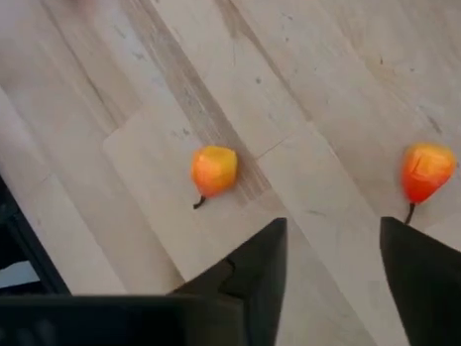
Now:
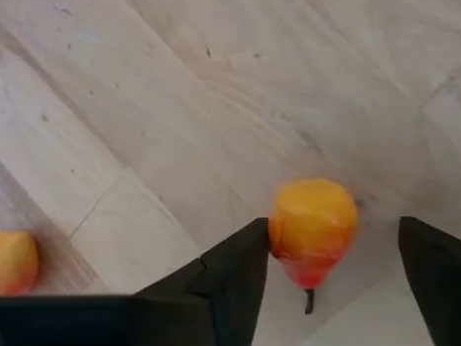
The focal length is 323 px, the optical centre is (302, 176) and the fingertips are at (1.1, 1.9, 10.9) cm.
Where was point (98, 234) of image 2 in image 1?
[279, 159]
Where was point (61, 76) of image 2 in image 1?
[277, 57]
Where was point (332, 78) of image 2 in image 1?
[455, 92]
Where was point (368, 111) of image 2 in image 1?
out of view
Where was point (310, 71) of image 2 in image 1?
[443, 85]
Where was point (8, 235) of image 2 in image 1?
[232, 148]
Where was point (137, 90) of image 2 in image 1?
[329, 75]
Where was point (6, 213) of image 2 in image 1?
[212, 137]
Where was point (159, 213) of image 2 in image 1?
[326, 152]
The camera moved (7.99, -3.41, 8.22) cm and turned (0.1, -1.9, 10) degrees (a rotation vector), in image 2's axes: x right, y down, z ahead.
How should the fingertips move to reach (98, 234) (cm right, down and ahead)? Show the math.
Same point in image 1: (279, 159)
Lens distortion: small
Corrected for the turn = (279, 159) rotated by (-0.1, 1.9, -10) degrees = (287, 163)
Disparity in x = 287 - 98 = 189 px
Pixels from centre = 287 - 302 = -15 px
Depth = (focal length * move right - pixels from centre * move ahead) / disparity = (323 * 7.99 - (-15) * 8.22) / 189 = (2580.77 - (-123.3)) / 189 = 2704.07 / 189 = 14.3 cm
Right of the camera = (x - centre x) * depth / focal length = (98 - 302) * 14.3 / 323 = -9.0 cm
Down from the camera = (y - centre y) * depth / focal length = (234 - 176) * 14.3 / 323 = 2.6 cm
Offset = (right, down, depth) - fingertips = (-9.0, 2.6, 14.3) - (1.1, 1.9, 10.9) = (-10.1, 0.7, 3.4) cm
Would closing now pinch that exact spot? no
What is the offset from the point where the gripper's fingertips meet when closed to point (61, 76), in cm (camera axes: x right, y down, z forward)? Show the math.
Same point in image 1: (277, 57)
Lens distortion: small
Corrected for the turn = (277, 57) rotated by (-0.1, 1.9, -10) degrees = (268, 63)
Disparity in x = 268 - 61 = 207 px
Pixels from centre = 268 - 302 = -34 px
Depth = (focal length * move right - pixels from centre * move ahead) / disparity = (323 * 7.99 - (-34) * 8.22) / 207 = (2580.77 - (-279.48)) / 207 = 2860.25 / 207 = 13.8 cm
Right of the camera = (x - centre x) * depth / focal length = (61 - 302) * 13.8 / 323 = -10.3 cm
Down from the camera = (y - centre y) * depth / focal length = (76 - 176) * 13.8 / 323 = -4.3 cm
Offset = (right, down, depth) - fingertips = (-10.3, -4.3, 13.8) - (1.1, 1.9, 10.9) = (-11.4, -6.2, 2.9) cm
Would closing now pinch that exact spot? no
